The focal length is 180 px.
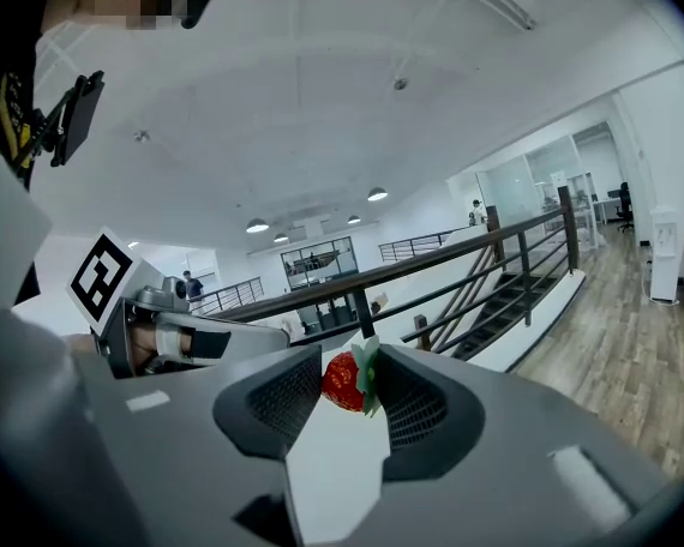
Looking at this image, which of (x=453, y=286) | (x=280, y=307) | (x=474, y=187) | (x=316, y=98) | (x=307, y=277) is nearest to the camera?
(x=280, y=307)

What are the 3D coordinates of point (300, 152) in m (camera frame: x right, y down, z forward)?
(-0.940, -2.613, 3.427)

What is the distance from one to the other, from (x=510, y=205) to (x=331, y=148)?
15.867 ft

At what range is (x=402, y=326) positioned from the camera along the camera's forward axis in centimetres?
255.6

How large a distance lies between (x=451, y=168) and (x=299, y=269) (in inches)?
261.77

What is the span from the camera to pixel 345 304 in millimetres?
9339

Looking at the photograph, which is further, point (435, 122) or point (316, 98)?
point (435, 122)

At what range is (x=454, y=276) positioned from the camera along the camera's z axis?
8.745 ft

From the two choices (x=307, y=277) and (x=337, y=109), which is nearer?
(x=337, y=109)

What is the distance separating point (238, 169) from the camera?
3316 millimetres

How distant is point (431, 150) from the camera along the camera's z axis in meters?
3.372

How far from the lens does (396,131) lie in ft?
10.575

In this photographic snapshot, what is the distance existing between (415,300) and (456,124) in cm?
380.1

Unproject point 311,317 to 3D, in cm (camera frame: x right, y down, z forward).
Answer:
(-146.6, 210.0, 856.3)

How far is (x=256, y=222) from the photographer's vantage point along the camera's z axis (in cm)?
385.7

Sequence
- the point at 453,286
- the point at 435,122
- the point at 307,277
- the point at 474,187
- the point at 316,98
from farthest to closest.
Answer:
the point at 307,277 > the point at 474,187 > the point at 435,122 > the point at 316,98 > the point at 453,286

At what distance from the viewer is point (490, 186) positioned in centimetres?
382.0

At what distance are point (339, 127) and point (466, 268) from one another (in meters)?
3.570

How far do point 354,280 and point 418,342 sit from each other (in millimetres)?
2288

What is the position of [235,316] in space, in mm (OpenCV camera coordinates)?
(-478, 196, 755)

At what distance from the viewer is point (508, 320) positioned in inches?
81.00

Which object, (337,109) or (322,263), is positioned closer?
(337,109)

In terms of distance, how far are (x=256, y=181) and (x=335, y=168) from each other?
2055 mm
